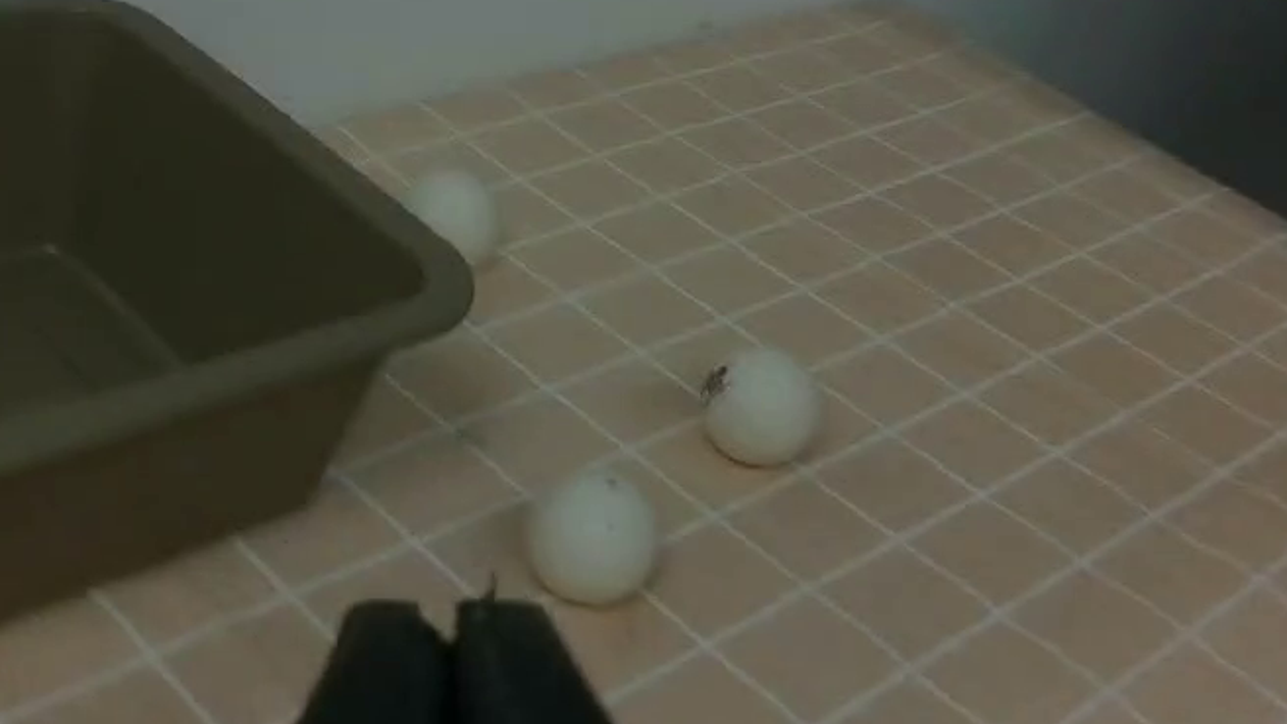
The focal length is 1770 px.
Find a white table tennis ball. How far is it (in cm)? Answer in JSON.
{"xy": [587, 530], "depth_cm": 52.9}
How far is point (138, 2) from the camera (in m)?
0.667
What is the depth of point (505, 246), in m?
0.730
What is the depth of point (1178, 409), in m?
0.717
